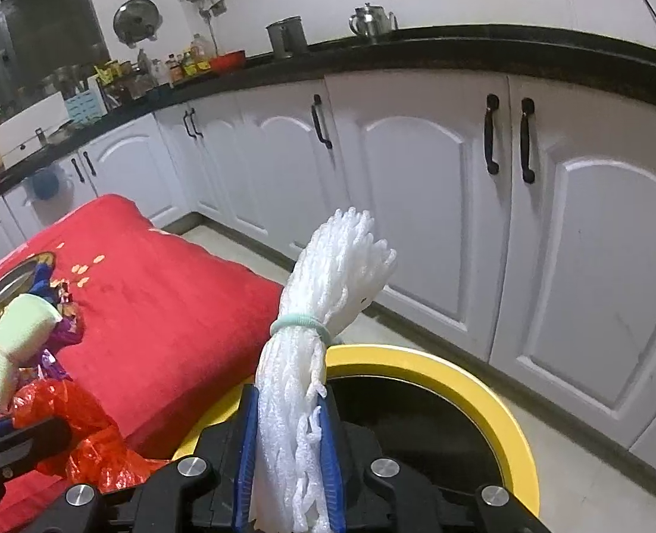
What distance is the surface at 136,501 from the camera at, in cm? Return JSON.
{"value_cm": 6.0}
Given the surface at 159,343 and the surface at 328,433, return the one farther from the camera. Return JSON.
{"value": "surface at 159,343"}
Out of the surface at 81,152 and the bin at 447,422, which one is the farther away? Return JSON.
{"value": "surface at 81,152"}
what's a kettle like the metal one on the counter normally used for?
boiling water or making tea
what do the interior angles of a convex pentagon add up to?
They add up to 540 degrees.
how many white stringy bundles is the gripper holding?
just one
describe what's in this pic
A gripper holds a white stringy bundle in front of a yellow-rimmed black container, with a red cloth-covered surface to the left and white kitchen cabinets under a dark countertop behind.
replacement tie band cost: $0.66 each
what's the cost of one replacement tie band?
One replacement tie band costs $0.66.
